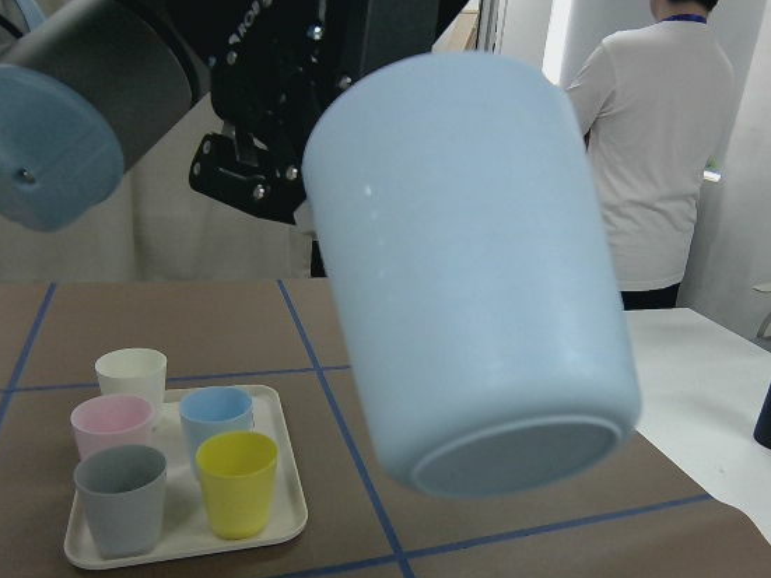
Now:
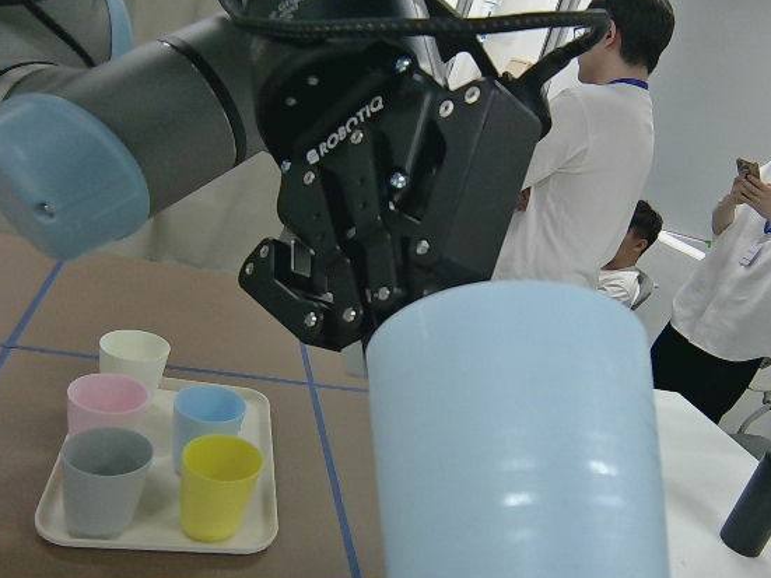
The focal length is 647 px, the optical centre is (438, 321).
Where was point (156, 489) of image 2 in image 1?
[179, 497]
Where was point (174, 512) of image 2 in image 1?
[202, 517]
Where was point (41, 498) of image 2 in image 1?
[67, 530]
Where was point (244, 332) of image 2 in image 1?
[241, 332]
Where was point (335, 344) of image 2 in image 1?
moved
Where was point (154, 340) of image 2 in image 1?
[150, 355]
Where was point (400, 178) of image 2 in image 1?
moved
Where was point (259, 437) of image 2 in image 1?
[274, 428]
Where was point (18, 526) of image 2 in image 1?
[50, 560]
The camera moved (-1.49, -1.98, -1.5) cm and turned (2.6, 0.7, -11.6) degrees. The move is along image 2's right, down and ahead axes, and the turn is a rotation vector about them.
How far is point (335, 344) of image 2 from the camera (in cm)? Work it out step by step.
Match in image 1: it moved, so can't triangulate
Estimated depth ≈ 22.8 cm
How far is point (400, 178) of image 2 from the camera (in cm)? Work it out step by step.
Match in image 1: it moved, so can't triangulate
Estimated depth ≈ 21.6 cm
